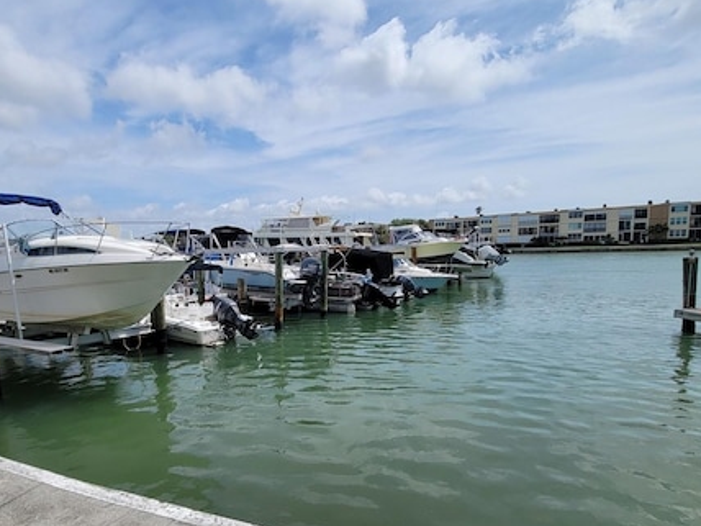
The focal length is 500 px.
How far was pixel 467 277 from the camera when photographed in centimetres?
3973

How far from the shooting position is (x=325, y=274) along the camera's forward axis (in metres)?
21.4

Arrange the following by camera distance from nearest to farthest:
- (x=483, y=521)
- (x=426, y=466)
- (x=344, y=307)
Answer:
1. (x=483, y=521)
2. (x=426, y=466)
3. (x=344, y=307)

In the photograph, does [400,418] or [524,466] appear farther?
[400,418]

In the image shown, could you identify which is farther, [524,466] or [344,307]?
[344,307]

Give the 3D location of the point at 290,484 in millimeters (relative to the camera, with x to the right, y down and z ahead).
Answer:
(-718, 2631, 5784)

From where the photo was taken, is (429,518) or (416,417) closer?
(429,518)

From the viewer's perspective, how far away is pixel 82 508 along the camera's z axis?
325 centimetres

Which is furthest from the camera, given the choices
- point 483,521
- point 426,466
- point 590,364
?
point 590,364

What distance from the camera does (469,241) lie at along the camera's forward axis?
48324 mm

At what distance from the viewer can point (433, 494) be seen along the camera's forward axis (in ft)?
18.5

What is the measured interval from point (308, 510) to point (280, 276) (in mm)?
13964

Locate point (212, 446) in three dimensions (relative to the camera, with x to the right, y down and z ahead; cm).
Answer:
(-201, 267, 697)

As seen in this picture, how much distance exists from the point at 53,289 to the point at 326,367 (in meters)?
6.53

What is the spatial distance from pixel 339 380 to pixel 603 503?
592 centimetres

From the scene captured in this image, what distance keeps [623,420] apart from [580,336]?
25.4ft

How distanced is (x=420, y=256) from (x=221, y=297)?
83.3 ft

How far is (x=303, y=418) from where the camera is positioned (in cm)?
820

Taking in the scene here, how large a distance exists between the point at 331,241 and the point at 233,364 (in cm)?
2667

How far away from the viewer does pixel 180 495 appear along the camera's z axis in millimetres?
5509

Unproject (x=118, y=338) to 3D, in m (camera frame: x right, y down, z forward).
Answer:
(-5.74, 1.87, 11.76)

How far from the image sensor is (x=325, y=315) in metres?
21.1

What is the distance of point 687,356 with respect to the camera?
13090mm
